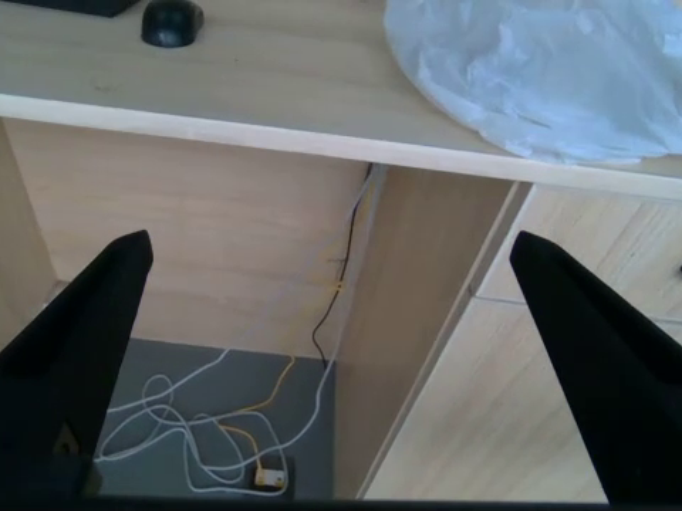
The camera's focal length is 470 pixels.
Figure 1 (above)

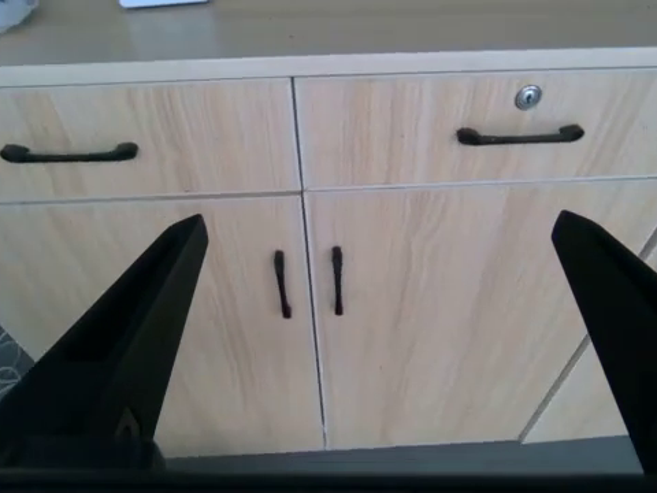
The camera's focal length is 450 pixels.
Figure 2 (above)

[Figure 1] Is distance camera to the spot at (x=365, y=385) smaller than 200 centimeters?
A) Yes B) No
A) Yes
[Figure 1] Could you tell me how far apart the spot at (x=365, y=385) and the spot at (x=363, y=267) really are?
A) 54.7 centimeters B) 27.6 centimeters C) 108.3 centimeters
B) 27.6 centimeters
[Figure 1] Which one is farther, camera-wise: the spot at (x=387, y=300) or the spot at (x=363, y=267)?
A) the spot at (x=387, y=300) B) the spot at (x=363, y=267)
B) the spot at (x=363, y=267)
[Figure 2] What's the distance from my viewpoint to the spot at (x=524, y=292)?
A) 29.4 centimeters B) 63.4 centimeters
B) 63.4 centimeters
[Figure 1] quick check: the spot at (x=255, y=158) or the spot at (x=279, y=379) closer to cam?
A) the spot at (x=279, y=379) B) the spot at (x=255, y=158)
B) the spot at (x=255, y=158)
